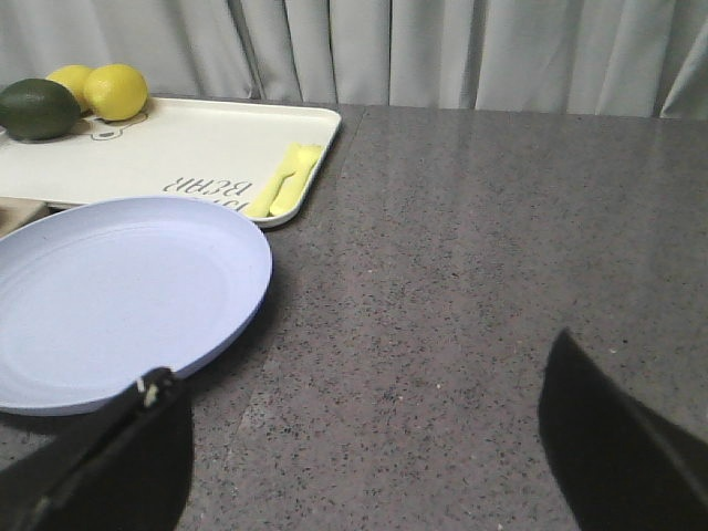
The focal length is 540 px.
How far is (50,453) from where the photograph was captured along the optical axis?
0.081m

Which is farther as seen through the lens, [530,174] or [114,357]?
[530,174]

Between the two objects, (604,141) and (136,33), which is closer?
(604,141)

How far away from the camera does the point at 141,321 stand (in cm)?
38.6

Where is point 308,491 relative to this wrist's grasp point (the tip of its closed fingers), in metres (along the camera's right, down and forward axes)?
(-0.025, 0.093, 0.170)

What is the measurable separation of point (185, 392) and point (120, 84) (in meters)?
0.623

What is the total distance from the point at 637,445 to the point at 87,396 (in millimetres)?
327

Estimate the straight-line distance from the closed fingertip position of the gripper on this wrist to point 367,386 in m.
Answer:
0.231

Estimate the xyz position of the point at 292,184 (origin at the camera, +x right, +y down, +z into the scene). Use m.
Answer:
(-0.057, -0.067, 0.536)

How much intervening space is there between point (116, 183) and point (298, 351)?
30.5 centimetres

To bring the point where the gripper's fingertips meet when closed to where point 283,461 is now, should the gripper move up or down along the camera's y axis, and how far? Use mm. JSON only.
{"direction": "down", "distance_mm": 83}

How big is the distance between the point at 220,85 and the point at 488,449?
62.8 cm

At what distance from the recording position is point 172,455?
107 millimetres

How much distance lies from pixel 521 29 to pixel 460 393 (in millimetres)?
483

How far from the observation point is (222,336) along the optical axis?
33.3 centimetres

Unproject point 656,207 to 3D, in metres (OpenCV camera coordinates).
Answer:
(0.283, -0.042, 0.508)

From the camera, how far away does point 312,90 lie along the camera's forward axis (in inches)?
28.93

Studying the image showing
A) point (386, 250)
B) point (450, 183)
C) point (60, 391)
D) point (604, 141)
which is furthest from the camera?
point (604, 141)

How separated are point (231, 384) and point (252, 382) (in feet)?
0.043

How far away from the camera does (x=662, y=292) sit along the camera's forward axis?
0.411 meters

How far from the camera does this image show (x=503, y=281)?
0.424 m

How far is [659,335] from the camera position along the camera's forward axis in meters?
0.374

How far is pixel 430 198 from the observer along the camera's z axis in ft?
1.726

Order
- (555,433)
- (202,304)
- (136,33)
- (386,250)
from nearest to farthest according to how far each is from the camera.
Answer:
(555,433) < (202,304) < (386,250) < (136,33)

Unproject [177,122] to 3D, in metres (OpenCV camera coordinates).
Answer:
(-0.214, -0.161, 0.675)

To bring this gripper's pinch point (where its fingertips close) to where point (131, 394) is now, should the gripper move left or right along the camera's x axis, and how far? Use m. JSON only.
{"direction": "left", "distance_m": 0.042}

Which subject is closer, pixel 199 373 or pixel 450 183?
pixel 199 373
